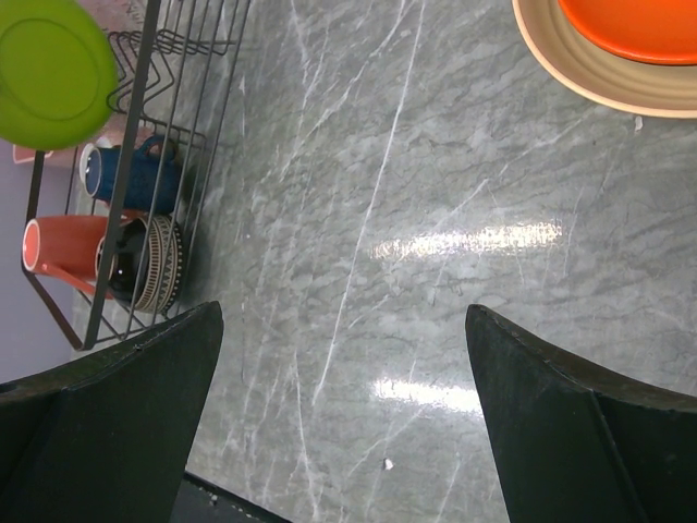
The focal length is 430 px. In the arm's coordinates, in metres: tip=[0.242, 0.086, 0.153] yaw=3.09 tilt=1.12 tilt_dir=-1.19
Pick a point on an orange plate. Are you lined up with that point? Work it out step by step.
Orange plate: at (651, 32)
Spot straight below the gripper: (506, 305)
Error right in the picture ≈ 0.081 m
Error up in the picture ≈ 0.128 m
Picture right, in the arm's axes = (cos(yaw), sin(yaw)) = (cos(3.09), sin(3.09)) = (-0.999, 0.052)
Picture up, in the arm's axes = (-sin(yaw), cos(yaw)) = (-0.052, -0.999)
Move = error right × picture right + error up × picture up = 0.081 × (-0.999, 0.052) + 0.128 × (-0.052, -0.999) = (-0.088, -0.124) m
New position = tip + move = (0.242, 0.086) + (-0.088, -0.124) = (0.154, -0.038) m
Length of the move = √((-0.088)² + (-0.124)²) = 0.152 m
Lined up (within 0.02 m)? 0.152 ≥ 0.02, so no
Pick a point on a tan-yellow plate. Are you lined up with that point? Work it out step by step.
Tan-yellow plate: at (649, 89)
Spot straight below the gripper: (506, 305)
Error right in the picture ≈ 0.079 m
Error up in the picture ≈ 0.103 m
Picture right, in the arm's axes = (cos(yaw), sin(yaw)) = (cos(3.09), sin(3.09)) = (-0.999, 0.052)
Picture up, in the arm's axes = (-sin(yaw), cos(yaw)) = (-0.052, -0.999)
Move = error right × picture right + error up × picture up = 0.079 × (-0.999, 0.052) + 0.103 × (-0.052, -0.999) = (-0.084, -0.099) m
New position = tip + move = (0.242, 0.086) + (-0.084, -0.099) = (0.158, -0.013) m
Length of the move = √((-0.084)² + (-0.099)²) = 0.130 m
Lined up (within 0.02 m)? 0.130 ≥ 0.02, so no
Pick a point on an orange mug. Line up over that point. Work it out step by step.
Orange mug: at (59, 244)
Spot straight below the gripper: (506, 305)
Error right in the picture ≈ -0.446 m
Error up in the picture ≈ 0.060 m
Picture right, in the arm's axes = (cos(yaw), sin(yaw)) = (cos(3.09), sin(3.09)) = (-0.999, 0.052)
Picture up, in the arm's axes = (-sin(yaw), cos(yaw)) = (-0.052, -0.999)
Move = error right × picture right + error up × picture up = -0.446 × (-0.999, 0.052) + 0.060 × (-0.052, -0.999) = (0.442, -0.083) m
New position = tip + move = (0.242, 0.086) + (0.442, -0.083) = (0.684, 0.003) m
Length of the move = √(0.442² + (-0.083)²) = 0.450 m
Lined up before moving (within 0.02 m)? 0.450 ≥ 0.02, so no
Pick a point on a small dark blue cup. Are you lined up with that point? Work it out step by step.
Small dark blue cup: at (102, 160)
Spot straight below the gripper: (506, 305)
Error right in the picture ≈ -0.347 m
Error up in the picture ≈ 0.135 m
Picture right, in the arm's axes = (cos(yaw), sin(yaw)) = (cos(3.09), sin(3.09)) = (-0.999, 0.052)
Picture up, in the arm's axes = (-sin(yaw), cos(yaw)) = (-0.052, -0.999)
Move = error right × picture right + error up × picture up = -0.347 × (-0.999, 0.052) + 0.135 × (-0.052, -0.999) = (0.340, -0.153) m
New position = tip + move = (0.242, 0.086) + (0.340, -0.153) = (0.582, -0.067) m
Length of the move = √(0.340² + (-0.153)²) = 0.373 m
Lined up (within 0.02 m)? 0.373 ≥ 0.02, so no
